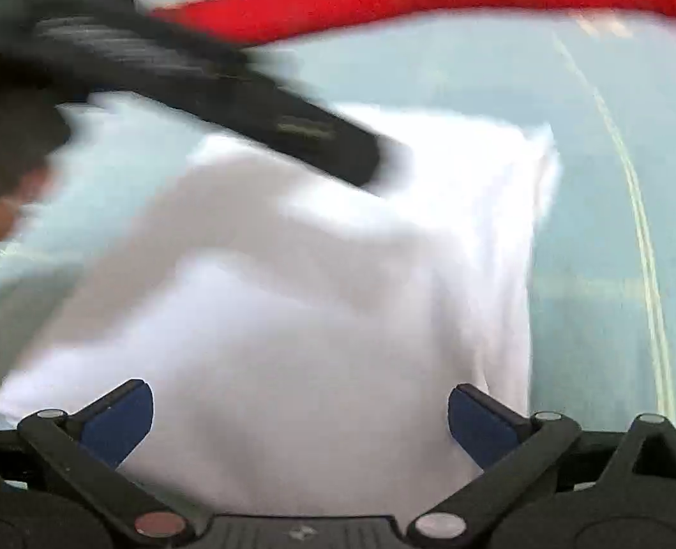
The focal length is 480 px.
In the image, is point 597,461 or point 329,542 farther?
point 597,461

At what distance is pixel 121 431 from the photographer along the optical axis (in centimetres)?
10.5

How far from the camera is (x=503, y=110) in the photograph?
33.4 cm

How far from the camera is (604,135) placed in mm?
279

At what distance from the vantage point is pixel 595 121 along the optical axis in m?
0.296

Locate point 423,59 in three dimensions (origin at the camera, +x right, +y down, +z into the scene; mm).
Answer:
(96, -235, 478)

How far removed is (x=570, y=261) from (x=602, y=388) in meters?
0.069

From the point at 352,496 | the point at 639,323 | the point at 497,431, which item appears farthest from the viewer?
the point at 639,323

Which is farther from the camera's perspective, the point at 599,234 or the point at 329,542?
the point at 599,234

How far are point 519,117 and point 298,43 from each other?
486 mm

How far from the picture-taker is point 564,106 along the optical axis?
12.76 inches

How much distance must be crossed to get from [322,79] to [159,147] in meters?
0.190

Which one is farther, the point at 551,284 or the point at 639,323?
the point at 551,284

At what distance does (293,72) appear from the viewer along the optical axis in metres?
0.545

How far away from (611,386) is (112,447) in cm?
15.9

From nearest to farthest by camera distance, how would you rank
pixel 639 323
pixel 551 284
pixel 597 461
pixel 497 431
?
1. pixel 597 461
2. pixel 497 431
3. pixel 639 323
4. pixel 551 284

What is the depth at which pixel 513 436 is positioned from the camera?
0.304 feet

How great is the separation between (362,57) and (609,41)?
1.011 feet

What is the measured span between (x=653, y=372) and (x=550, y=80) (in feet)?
1.036

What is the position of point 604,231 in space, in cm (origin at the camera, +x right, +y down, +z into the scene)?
(13.2, -2.1, 20.7)

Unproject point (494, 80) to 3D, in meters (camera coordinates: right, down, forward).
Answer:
(0.144, -0.175, 0.389)

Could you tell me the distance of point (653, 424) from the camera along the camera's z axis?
0.075 metres

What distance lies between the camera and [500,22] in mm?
574
